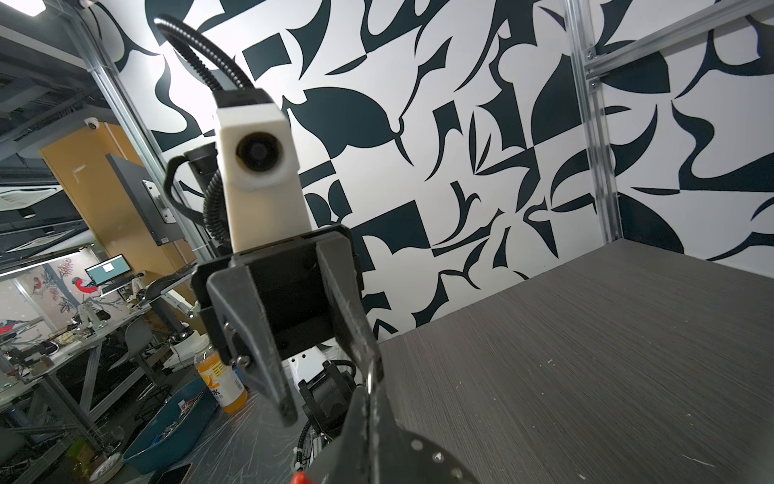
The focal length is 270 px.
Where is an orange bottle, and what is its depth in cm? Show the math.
Pixel: (224, 384)
Opposite edges: (202, 350), (240, 408)
Apparent span = sqrt((240 - 202)^2 + (408 - 350)^2) = 69 px
Actual span: about 17.3 cm
Depth = focal length * actual span / apparent span = 270 * 17.3 / 69 = 67.7 cm
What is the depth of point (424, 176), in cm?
70.7
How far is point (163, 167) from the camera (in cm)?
66.3
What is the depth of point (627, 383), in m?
0.398
